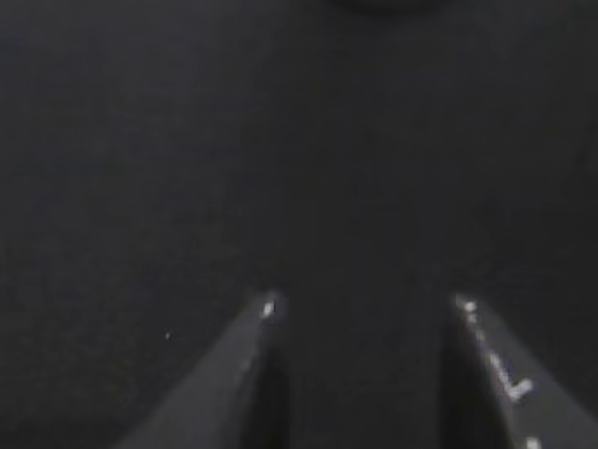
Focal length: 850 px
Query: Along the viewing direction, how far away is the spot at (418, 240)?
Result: 34.2 centimetres.
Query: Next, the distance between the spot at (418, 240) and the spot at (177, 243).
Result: 9.6 centimetres.
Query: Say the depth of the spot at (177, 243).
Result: 34.3 centimetres.
